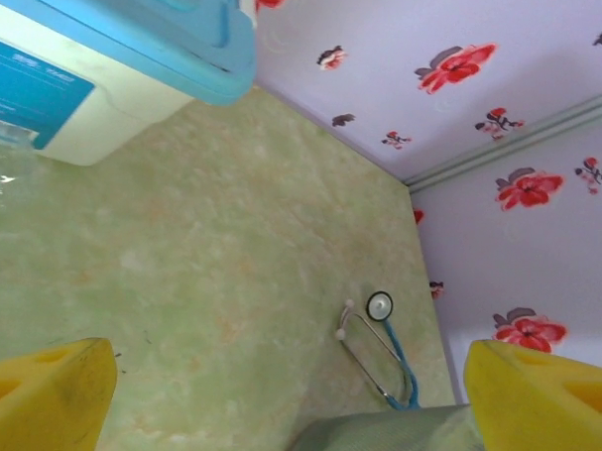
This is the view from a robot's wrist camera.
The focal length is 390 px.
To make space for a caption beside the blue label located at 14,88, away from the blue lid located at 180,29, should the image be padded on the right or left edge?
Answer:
left
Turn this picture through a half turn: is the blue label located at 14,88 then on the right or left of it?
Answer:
right
